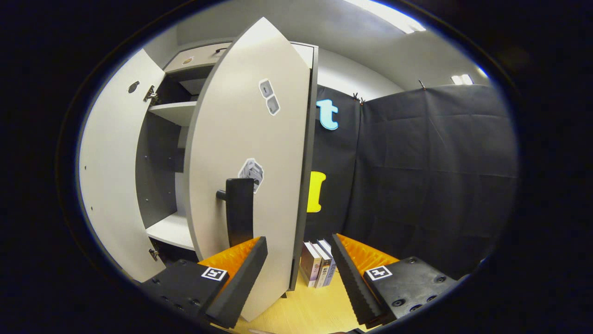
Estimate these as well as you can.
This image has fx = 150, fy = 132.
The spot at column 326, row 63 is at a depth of 105.8cm.
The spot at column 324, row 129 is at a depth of 106.1cm.
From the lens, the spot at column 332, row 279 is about 58.5cm away.
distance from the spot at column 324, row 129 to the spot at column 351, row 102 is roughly 47.0cm
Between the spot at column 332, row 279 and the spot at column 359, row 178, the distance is 88.5cm.
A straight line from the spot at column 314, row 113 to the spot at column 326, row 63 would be 126.4cm long.
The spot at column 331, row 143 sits 109.2cm from the camera.
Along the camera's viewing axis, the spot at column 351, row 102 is 115.8cm out.
